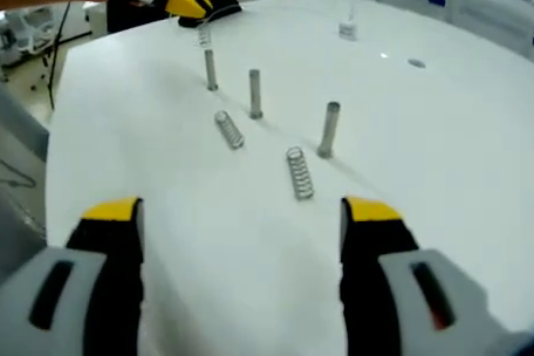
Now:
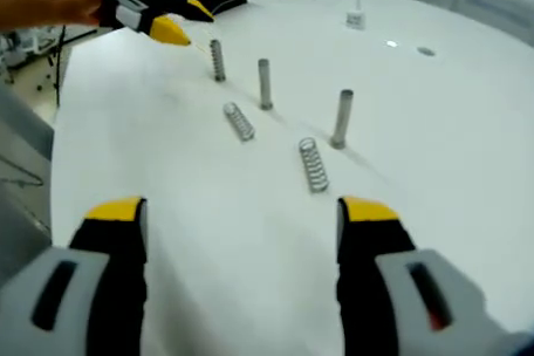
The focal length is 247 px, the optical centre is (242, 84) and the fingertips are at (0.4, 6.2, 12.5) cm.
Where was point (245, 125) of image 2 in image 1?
[235, 133]
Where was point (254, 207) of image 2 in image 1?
[243, 213]
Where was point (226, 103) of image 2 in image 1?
[218, 111]
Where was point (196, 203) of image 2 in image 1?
[188, 206]
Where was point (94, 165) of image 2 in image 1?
[89, 167]
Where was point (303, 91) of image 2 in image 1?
[293, 101]
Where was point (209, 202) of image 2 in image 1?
[200, 205]
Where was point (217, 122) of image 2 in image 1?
[208, 129]
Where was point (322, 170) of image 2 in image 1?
[308, 178]
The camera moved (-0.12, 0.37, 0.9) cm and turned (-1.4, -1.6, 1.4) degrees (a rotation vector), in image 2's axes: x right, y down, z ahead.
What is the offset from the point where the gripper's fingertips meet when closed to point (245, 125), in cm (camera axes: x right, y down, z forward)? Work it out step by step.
Same point in image 1: (235, 133)
Lens distortion: small
Corrected for the turn = (235, 133) rotated by (1.4, 1.6, -1.4) degrees = (243, 127)
Disparity in x = 243 - 245 = -2 px, too small to triangulate
Estimated depth ~ 24.2 cm
Right of the camera = (x - centre x) * depth / focal length = (245 - 242) * 24.2 / 247 = 0.3 cm
Down from the camera = (y - centre y) * depth / focal length = (125 - 84) * 24.2 / 247 = 4.0 cm
From the fingertips = (right, down, depth) - fingertips = (0.3, 4.0, 24.2) - (0.4, 6.2, 12.5) = (-0.1, -2.2, 11.7) cm
Is that point where the fingertips would close? no
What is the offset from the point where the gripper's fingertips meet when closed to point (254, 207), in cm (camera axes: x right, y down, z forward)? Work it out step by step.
Same point in image 1: (243, 213)
Lens distortion: too large to triangulate
Estimated depth ~ 17.0 cm
Right of the camera ~ 0.9 cm
Down from the camera ~ 9.3 cm
From the fingertips = (right, down, depth) - fingertips = (0.9, 9.3, 17.0) - (0.4, 6.2, 12.5) = (0.5, 3.1, 4.5) cm
Is that point where the fingertips would close? no
